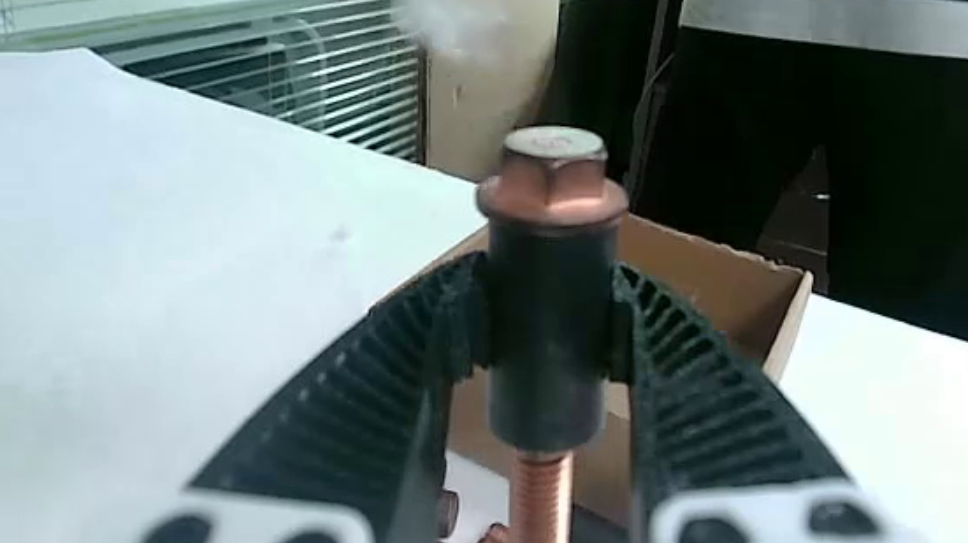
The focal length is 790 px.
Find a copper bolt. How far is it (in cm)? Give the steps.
Pixel: (541, 478)
Edge pixels: (512, 516), (570, 518)
Span in pixels = √((570 - 512)² + (518 - 516)²) = 58 px
True span ≈ 1.1 cm
Distance = focal length × true span / span in pixels = 790 × 1.1 / 58 = 15.0 cm
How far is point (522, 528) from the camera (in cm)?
14.6
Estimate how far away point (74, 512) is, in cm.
27.2
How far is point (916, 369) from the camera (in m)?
0.42
